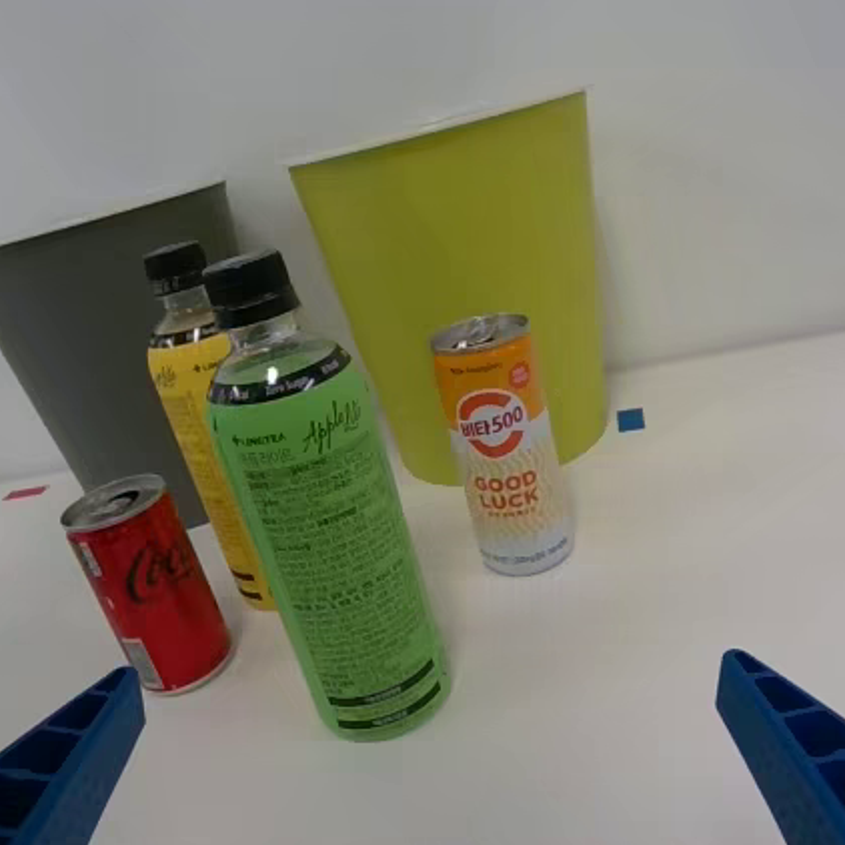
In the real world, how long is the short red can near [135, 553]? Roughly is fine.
I'd say 11 cm.
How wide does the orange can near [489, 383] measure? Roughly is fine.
It's about 5 cm across.
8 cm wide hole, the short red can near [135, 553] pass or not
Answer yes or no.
Yes
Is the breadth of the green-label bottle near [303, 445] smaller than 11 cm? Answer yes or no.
Yes
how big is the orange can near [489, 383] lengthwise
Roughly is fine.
That's around 14 cm.
